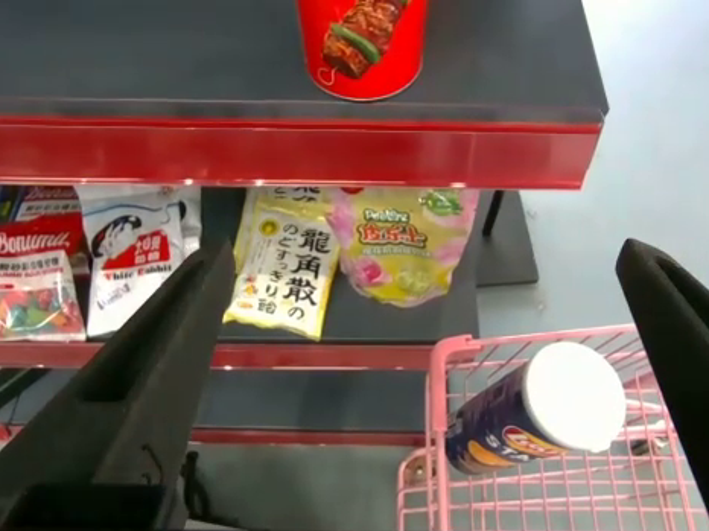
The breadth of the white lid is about 6.5 centimeters.
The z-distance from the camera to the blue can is 30.8 centimeters.
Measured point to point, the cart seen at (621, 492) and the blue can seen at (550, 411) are 86.0 centimeters apart.
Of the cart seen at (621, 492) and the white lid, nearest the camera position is the white lid.
